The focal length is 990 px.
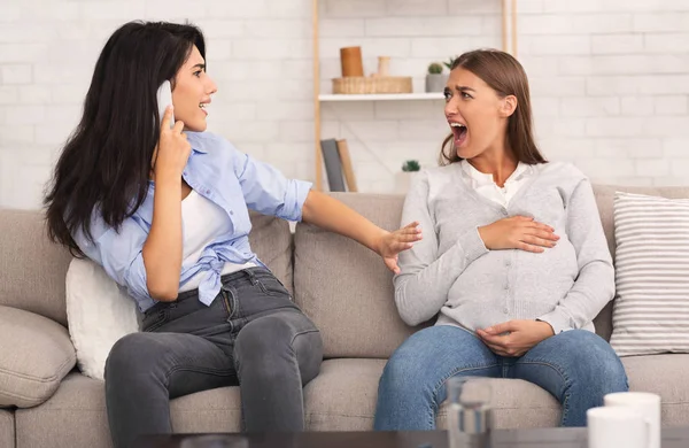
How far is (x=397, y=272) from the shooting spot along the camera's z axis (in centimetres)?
235

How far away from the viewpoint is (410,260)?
241cm

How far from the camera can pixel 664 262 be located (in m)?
2.46

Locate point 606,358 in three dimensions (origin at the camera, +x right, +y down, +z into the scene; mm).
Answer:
(538, 277, 2027)

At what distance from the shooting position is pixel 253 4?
4484 mm

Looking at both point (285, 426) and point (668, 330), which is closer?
point (285, 426)

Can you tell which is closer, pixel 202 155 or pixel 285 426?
pixel 285 426

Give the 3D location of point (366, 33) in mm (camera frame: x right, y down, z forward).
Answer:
(102, -866, 4500)

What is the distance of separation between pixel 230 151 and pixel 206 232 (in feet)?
0.84

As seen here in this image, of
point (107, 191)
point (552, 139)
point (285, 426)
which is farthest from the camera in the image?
point (552, 139)

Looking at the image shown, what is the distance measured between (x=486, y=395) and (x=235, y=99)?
3.45 meters

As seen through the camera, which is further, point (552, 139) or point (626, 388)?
point (552, 139)

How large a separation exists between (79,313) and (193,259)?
32cm

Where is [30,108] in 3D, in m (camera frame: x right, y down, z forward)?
(-1.44, -0.53, 4.53)

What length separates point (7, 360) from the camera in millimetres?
2156

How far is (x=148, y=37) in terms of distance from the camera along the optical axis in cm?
236

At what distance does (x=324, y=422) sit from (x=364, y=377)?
0.53 ft

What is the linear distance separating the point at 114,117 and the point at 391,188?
237cm

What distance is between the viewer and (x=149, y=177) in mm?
2320

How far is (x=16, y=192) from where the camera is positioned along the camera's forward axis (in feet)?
15.0

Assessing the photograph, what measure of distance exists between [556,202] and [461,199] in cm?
24

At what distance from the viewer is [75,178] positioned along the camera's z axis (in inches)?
90.7

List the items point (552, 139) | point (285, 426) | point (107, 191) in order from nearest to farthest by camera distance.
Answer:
point (285, 426)
point (107, 191)
point (552, 139)
